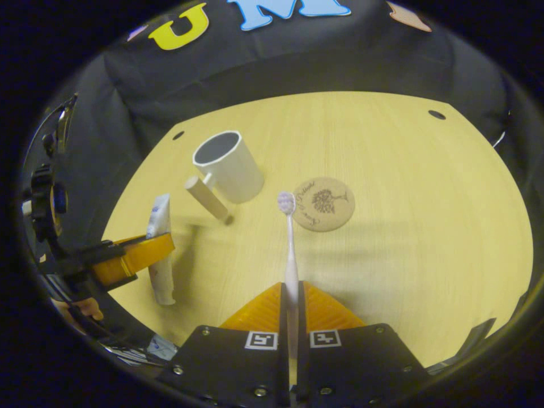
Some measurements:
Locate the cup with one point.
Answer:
(231, 167)
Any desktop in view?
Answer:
Yes.
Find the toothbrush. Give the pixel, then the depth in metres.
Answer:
(290, 249), 0.158 metres
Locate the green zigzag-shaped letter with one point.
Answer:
I'd need a view that shows the green zigzag-shaped letter, and this one doesn't.
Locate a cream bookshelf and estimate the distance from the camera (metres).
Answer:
I don't see the cream bookshelf anywhere in the frame.
